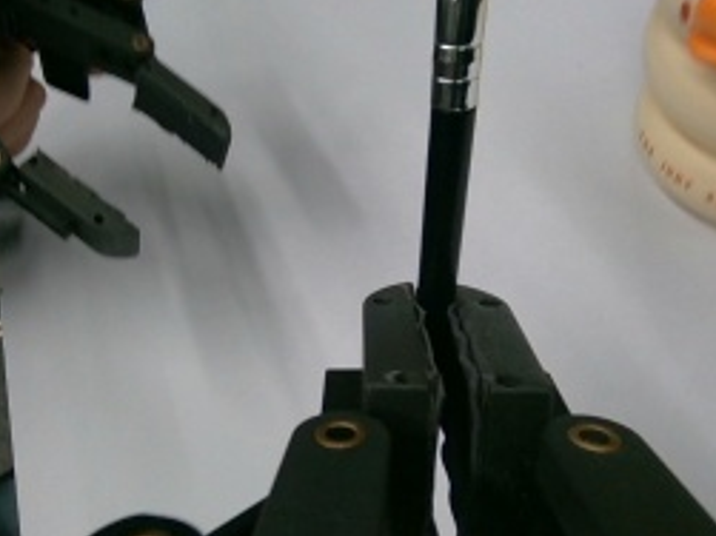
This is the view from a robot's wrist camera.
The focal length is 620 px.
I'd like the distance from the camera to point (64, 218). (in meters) 0.195
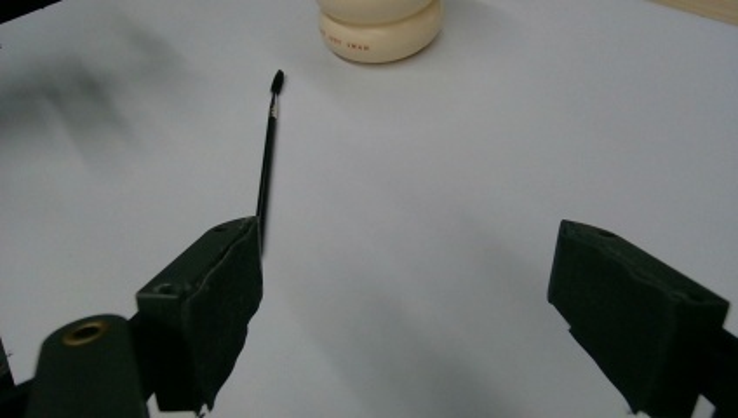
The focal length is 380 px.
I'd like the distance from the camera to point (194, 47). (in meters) 0.358
